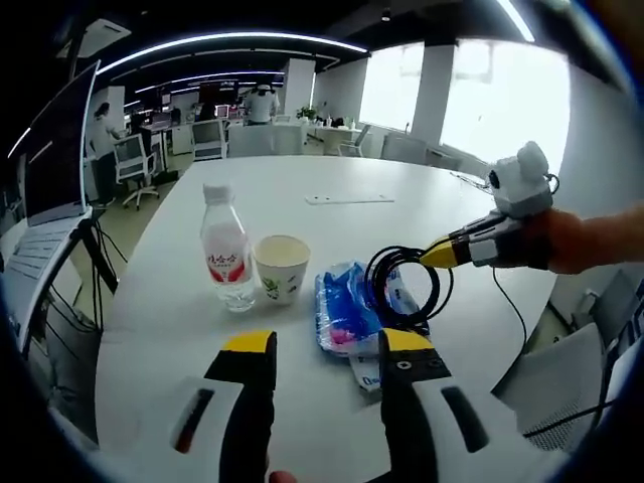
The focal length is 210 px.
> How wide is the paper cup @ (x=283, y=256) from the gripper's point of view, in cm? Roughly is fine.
about 6cm
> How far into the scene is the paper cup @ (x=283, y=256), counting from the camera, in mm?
about 285mm
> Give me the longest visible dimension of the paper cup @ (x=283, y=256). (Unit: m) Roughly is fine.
about 0.09m
